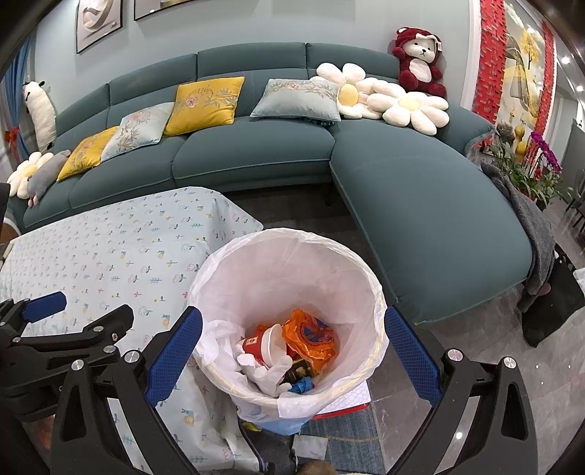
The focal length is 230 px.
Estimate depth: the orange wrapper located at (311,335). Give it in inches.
It's about 15.6 in away.
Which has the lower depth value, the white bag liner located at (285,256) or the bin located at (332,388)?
The nearer one is the bin.
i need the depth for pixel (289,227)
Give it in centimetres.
About 106.2 cm.
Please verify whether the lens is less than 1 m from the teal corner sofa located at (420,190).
Yep
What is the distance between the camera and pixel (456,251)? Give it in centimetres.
The depth is 42.0 cm.
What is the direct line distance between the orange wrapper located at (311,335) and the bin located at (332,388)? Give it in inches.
Roughly 8.2 in.
